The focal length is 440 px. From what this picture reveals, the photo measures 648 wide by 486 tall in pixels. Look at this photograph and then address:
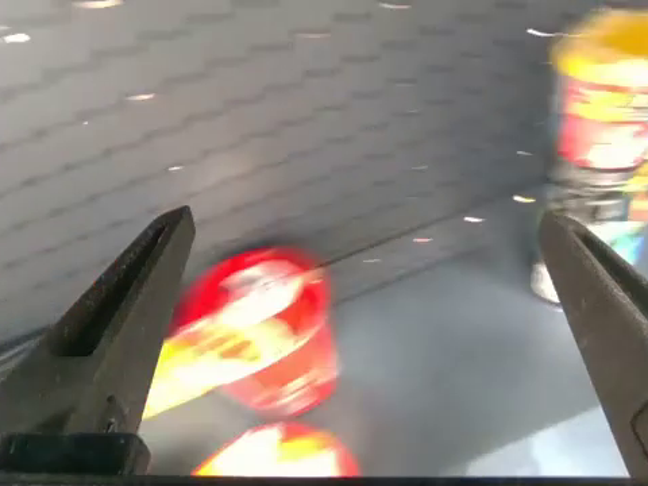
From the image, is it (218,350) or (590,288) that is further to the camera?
(218,350)

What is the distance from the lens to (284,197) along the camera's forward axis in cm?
32.1

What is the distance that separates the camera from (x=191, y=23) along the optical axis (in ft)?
0.761

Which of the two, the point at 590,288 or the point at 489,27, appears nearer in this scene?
the point at 590,288

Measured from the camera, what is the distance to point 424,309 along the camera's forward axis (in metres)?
0.385

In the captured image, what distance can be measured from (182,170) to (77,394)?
230mm

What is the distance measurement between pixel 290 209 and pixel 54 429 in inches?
10.69

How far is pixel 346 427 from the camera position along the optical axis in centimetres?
32.8

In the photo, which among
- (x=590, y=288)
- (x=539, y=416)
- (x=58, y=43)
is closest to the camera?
(x=590, y=288)

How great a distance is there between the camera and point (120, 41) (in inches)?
8.94

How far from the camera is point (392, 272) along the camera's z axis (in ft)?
1.332

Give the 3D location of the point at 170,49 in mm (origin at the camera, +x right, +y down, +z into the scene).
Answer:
(-82, -103, 237)

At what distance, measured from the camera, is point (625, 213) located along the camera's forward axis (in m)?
0.275

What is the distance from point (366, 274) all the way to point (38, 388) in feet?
1.112

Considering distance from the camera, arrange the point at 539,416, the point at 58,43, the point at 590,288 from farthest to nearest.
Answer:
the point at 539,416 → the point at 58,43 → the point at 590,288

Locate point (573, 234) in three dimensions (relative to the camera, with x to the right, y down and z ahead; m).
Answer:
(0.060, -0.002, 0.105)

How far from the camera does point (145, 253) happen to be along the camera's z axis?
4.09 inches

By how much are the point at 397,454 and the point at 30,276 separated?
0.915 feet

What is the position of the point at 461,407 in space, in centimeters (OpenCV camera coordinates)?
(10.1, 12.1, 32.0)

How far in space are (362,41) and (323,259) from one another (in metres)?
0.176

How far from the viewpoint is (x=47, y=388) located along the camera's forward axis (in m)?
0.070

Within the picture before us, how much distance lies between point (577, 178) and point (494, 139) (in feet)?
0.286

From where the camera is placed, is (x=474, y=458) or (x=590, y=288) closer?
(x=590, y=288)
